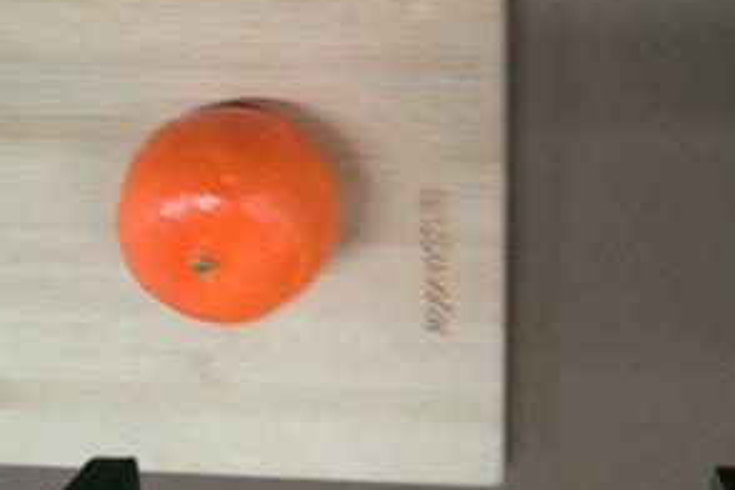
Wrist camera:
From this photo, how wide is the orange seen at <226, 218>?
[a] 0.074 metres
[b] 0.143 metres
[a]

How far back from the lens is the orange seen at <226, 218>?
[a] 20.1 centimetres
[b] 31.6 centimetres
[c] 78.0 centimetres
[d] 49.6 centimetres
[b]

